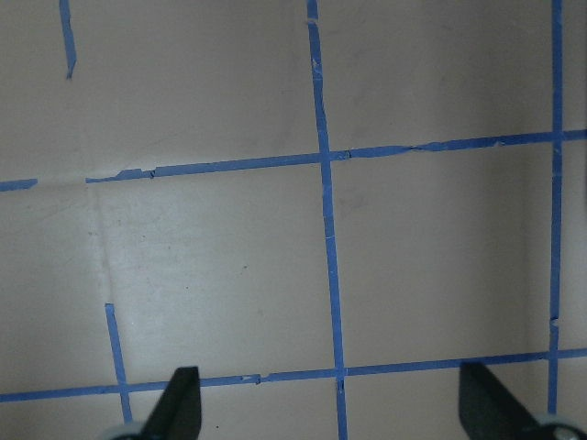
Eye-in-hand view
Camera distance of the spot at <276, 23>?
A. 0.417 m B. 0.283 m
A.
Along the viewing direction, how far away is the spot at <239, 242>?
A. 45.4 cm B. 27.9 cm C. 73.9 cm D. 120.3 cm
A.
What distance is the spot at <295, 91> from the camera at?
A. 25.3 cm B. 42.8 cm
B.
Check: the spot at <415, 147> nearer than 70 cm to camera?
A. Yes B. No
A.
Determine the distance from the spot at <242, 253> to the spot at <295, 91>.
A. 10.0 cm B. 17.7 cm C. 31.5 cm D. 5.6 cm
B.
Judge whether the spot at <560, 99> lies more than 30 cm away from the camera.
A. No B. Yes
B.
